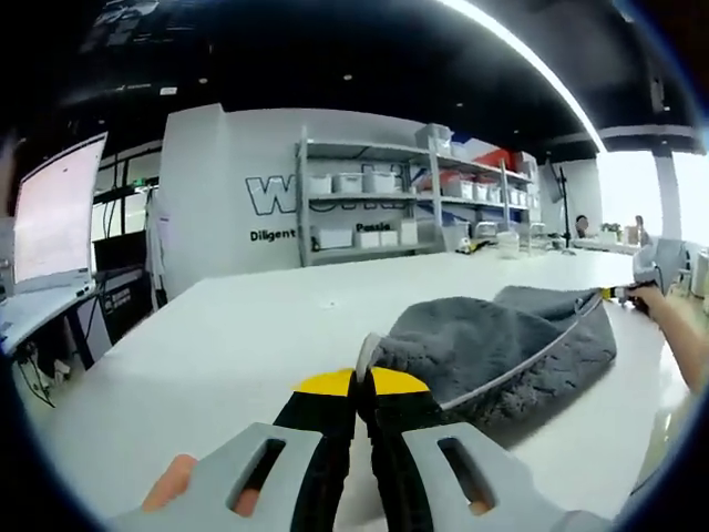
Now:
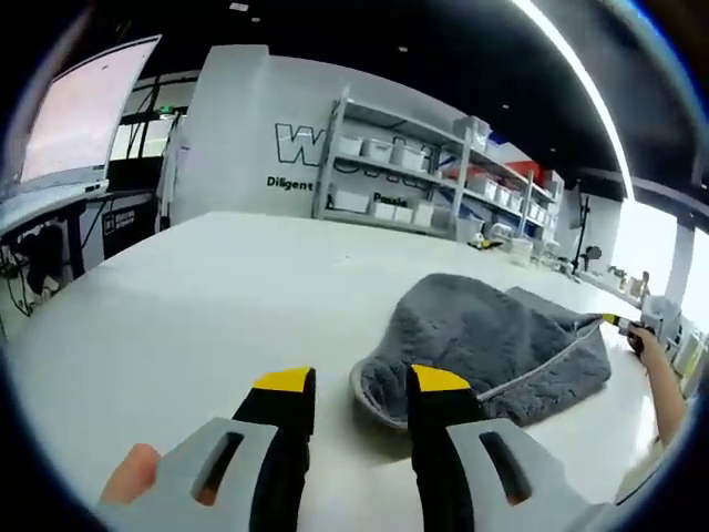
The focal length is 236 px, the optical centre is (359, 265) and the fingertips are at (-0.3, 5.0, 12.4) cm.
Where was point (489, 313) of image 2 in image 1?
[472, 329]
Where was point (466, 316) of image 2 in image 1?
[451, 337]
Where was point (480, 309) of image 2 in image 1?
[463, 328]
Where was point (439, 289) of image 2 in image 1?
[421, 317]
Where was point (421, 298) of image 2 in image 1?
[404, 331]
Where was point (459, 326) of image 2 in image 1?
[442, 352]
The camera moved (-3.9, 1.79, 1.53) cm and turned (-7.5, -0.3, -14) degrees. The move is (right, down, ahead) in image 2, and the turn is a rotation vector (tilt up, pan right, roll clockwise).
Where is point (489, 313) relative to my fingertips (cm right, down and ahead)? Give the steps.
Same point in image 1: (472, 329)
Lens distortion: too large to triangulate
Depth ≈ 28.0 cm
Right of the camera ≈ 17.6 cm
Down from the camera ≈ 6.4 cm
From the fingertips = (right, down, depth) - fingertips = (17.6, 6.4, 28.0) - (-0.3, 5.0, 12.4) = (17.9, 1.4, 15.6) cm
If I closed now, would that point be between the fingertips? no
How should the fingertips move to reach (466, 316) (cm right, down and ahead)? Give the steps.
Same point in image 1: (451, 337)
Lens distortion: too large to triangulate
Depth ≈ 26.9 cm
Right of the camera ≈ 13.5 cm
Down from the camera ≈ 6.4 cm
From the fingertips = (right, down, depth) - fingertips = (13.5, 6.4, 26.9) - (-0.3, 5.0, 12.4) = (13.8, 1.4, 14.5) cm
If I closed now, would that point be between the fingertips? no
